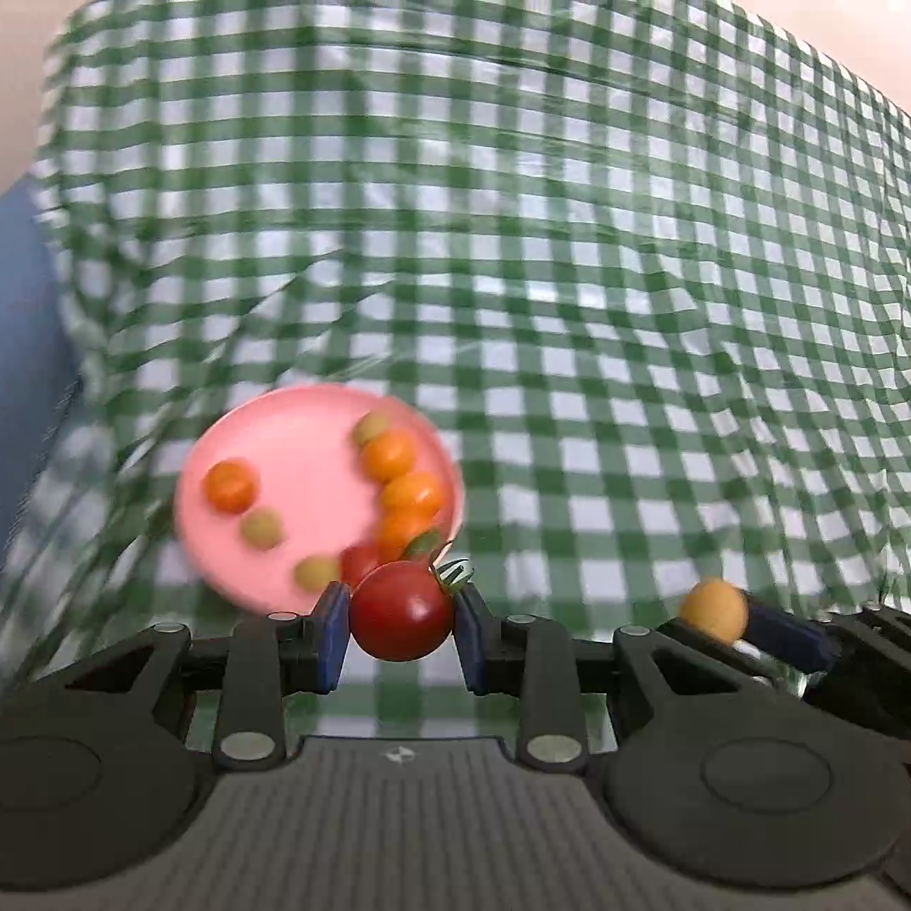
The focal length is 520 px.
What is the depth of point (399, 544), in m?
0.33
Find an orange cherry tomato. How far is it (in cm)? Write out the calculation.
Pixel: (228, 482)
Opposite edges: (230, 460), (230, 512)
Apparent size = 512 - 460 = 52 px
Actual size: about 3.6 cm
Depth = focal length * actual size / apparent size = 520 * 3.6 / 52 = 36.0 cm
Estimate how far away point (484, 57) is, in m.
0.47
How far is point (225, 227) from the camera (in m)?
0.51
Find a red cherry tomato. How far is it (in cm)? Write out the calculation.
Pixel: (400, 614)
Opposite edges: (371, 572), (425, 655)
Apparent size = sqrt((425 - 371)^2 + (655 - 572)^2) = 99 px
Actual size: about 2.7 cm
Depth = focal length * actual size / apparent size = 520 * 2.7 / 99 = 14.2 cm
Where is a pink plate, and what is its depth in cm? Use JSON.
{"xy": [295, 434], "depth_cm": 40.1}
